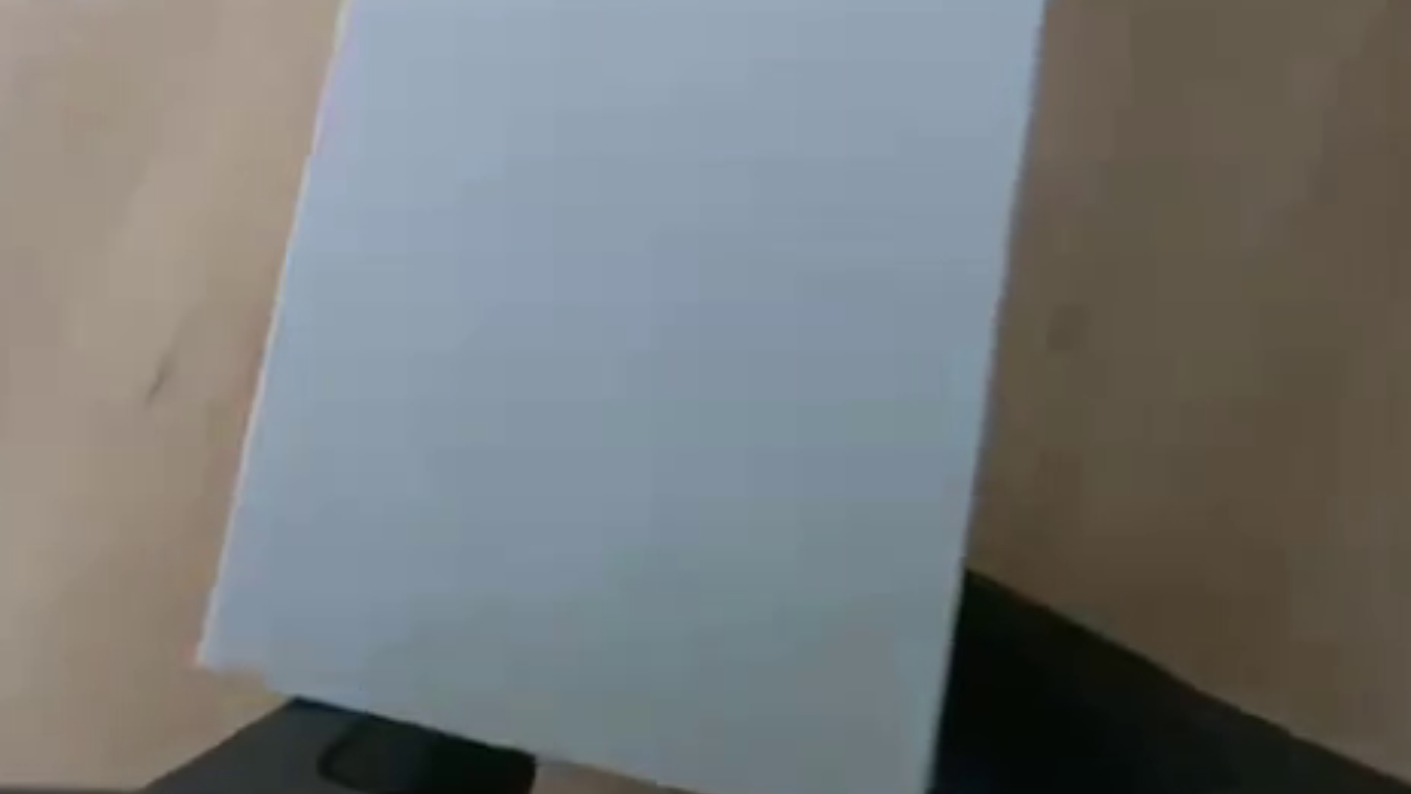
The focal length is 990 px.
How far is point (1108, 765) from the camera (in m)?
0.06
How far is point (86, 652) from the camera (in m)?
0.12
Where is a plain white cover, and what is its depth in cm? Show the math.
Position in the image: (597, 530)
Endpoints: (299, 216), (988, 353)
Apparent size = √((988 − 299)² + (353 − 216)²) = 702 px
Real size ≈ 5.1 cm
Distance = focal length × real size / apparent size = 990 × 5.1 / 702 = 7.2 cm
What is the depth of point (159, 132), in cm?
13.3
